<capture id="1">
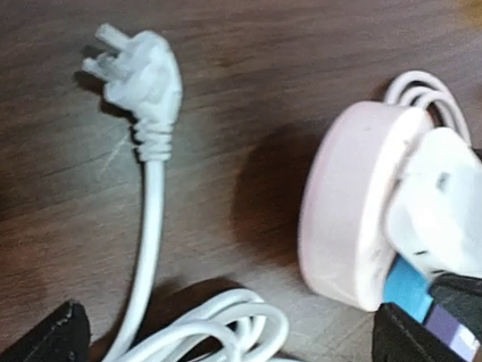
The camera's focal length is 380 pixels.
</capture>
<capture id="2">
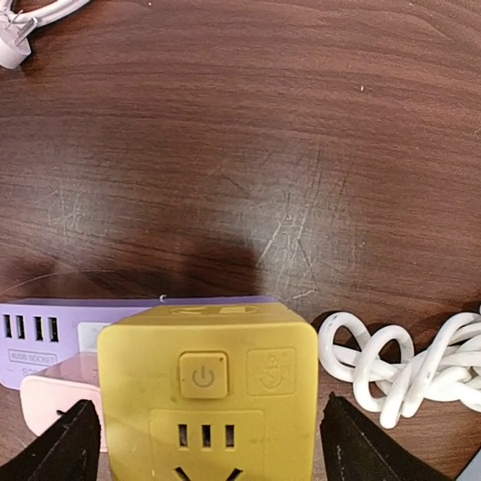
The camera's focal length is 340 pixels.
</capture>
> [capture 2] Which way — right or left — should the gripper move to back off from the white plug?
Right.
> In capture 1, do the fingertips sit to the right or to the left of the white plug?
Right.
